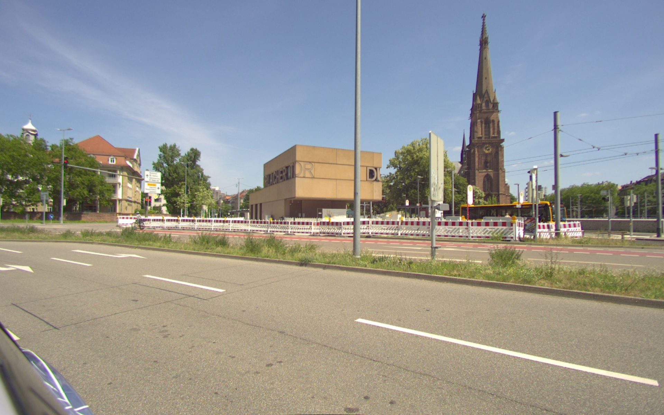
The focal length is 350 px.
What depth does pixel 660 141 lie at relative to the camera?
79.2 feet

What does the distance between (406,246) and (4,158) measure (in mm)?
90847

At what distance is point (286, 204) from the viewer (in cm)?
3428

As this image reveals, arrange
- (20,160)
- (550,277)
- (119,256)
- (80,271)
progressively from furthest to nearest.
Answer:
(20,160), (119,256), (80,271), (550,277)

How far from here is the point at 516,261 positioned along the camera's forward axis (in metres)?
8.49

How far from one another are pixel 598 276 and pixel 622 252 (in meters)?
8.44

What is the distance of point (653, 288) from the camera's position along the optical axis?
224 inches

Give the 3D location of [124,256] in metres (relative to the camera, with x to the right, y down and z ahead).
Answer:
(-7.26, 1.74, 12.37)

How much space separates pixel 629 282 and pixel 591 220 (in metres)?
40.9

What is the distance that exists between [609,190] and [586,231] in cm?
899

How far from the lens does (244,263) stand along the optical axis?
10.3m

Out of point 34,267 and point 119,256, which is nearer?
point 34,267

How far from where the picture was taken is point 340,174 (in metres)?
32.8

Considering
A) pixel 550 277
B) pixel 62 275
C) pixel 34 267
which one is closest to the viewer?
pixel 550 277

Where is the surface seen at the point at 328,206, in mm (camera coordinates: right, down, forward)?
(156, 34, 36104)

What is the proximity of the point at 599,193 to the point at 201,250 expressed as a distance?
93.5ft

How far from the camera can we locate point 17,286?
725 centimetres

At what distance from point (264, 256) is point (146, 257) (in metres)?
4.74

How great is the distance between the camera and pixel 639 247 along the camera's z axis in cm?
1498

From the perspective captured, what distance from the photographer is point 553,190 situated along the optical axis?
19480 mm

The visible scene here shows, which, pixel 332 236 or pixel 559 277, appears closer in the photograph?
pixel 559 277

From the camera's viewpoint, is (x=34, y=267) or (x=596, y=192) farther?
(x=596, y=192)

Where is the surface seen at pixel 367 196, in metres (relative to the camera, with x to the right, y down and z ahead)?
(3.99, -0.91, 33.89)
